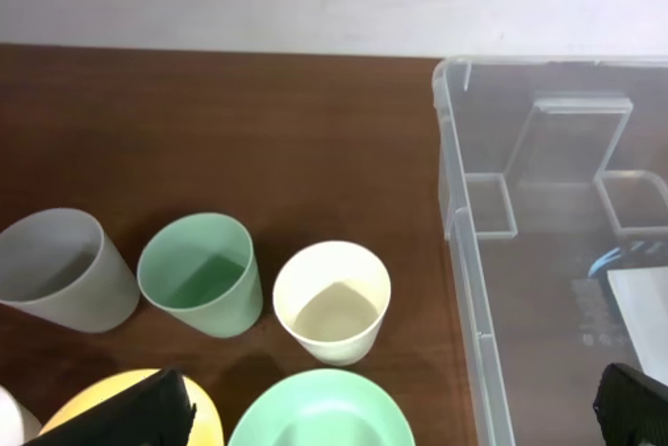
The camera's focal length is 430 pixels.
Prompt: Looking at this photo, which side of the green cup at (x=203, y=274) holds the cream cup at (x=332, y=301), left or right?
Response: Right

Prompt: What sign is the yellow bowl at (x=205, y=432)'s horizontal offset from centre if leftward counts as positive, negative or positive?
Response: Positive

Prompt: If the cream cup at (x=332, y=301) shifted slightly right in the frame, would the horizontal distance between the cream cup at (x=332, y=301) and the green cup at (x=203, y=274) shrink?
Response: No

